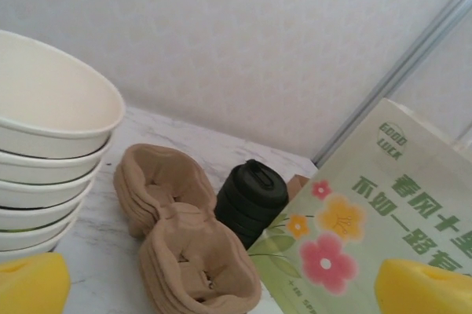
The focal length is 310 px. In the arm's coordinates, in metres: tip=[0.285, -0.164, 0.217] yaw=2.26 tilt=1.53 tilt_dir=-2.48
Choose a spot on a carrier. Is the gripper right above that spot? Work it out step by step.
Carrier: at (182, 249)
Spot straight below the gripper: below the image
Gap right in the image: about 0.041 m
Gap up in the image: about 0.160 m
Image right, in the arm's axes = (cos(yaw), sin(yaw)) = (cos(2.26), sin(2.26)) = (-0.636, 0.772)
Image up, in the arm's axes = (-sin(yaw), cos(yaw)) = (-0.772, -0.636)
Move = gap right * image right + gap up * image up = 0.041 * (-0.636, 0.772) + 0.160 * (-0.772, -0.636) = (-0.150, -0.070) m
New position = tip + move = (0.285, -0.164) + (-0.150, -0.070) = (0.135, -0.234) m
Length of the move = sqrt((-0.150)^2 + (-0.070)^2) = 0.166 m
Lined up (within 0.02 m)? 0.166 >= 0.02, so no
